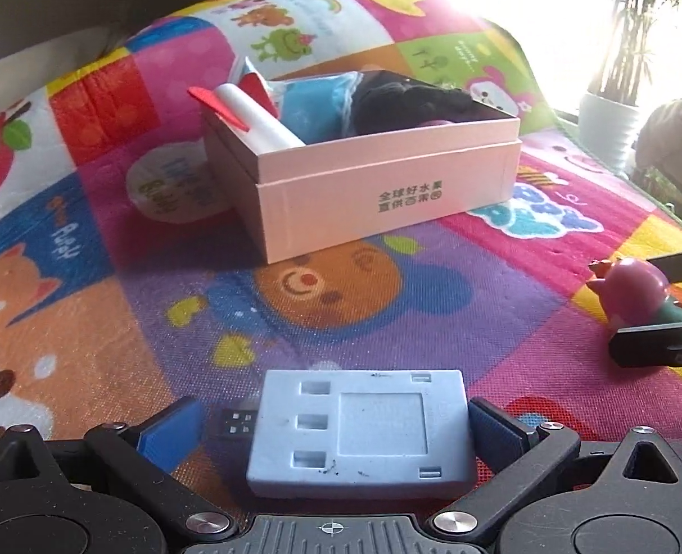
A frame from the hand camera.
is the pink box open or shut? open at the top
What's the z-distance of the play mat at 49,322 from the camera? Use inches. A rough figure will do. 8
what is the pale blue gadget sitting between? it's between the two jaws of the gripper.
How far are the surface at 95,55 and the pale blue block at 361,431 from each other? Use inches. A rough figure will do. 40
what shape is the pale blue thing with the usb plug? it's a flat rectangle with slightly rounded corners.
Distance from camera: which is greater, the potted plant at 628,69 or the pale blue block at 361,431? potted plant
